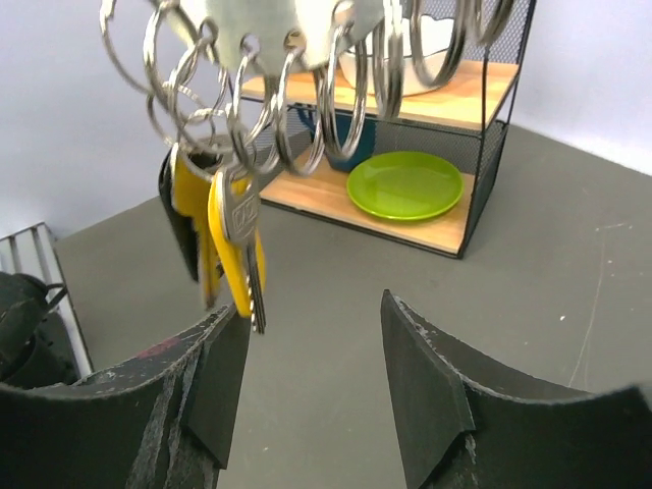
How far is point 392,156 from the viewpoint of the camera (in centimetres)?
56.3

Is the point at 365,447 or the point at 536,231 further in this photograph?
the point at 536,231

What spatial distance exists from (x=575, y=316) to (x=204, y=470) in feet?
1.35

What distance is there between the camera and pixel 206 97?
2.096ft

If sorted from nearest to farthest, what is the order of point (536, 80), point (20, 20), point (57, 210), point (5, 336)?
point (5, 336)
point (20, 20)
point (57, 210)
point (536, 80)

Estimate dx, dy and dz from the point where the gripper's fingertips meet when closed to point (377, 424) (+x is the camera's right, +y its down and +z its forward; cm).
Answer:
(4.7, 13.0, 18.9)

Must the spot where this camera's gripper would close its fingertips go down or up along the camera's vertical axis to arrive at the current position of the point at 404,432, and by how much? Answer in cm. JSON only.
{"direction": "down", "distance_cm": 3.1}

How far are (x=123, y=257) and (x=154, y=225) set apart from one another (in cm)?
6.5

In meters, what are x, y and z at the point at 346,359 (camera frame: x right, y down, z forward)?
(0.020, 0.107, 0.385)

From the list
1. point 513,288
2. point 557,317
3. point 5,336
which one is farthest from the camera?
point 513,288

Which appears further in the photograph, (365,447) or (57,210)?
(57,210)

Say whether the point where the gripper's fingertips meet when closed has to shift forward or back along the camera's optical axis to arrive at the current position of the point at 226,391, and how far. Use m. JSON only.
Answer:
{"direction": "back", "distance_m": 0.037}

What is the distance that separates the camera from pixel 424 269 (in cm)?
45.8

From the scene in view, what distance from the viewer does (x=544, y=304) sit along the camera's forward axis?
0.41 m

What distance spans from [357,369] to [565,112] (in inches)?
21.31

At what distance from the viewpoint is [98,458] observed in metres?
0.05

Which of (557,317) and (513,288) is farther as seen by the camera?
(513,288)

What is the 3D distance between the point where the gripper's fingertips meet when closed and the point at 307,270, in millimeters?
326

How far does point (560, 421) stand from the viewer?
0.148ft

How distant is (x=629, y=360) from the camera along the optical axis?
35.7 cm

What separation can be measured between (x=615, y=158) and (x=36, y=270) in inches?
32.65

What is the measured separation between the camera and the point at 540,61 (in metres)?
0.62

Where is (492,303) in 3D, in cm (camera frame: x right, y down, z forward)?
(17.4, 5.8, 41.5)

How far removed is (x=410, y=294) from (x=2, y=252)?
0.56m

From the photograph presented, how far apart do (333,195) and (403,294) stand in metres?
0.19

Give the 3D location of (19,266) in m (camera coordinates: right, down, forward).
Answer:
(-0.413, 0.025, 0.532)

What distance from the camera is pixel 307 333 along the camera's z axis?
411 millimetres
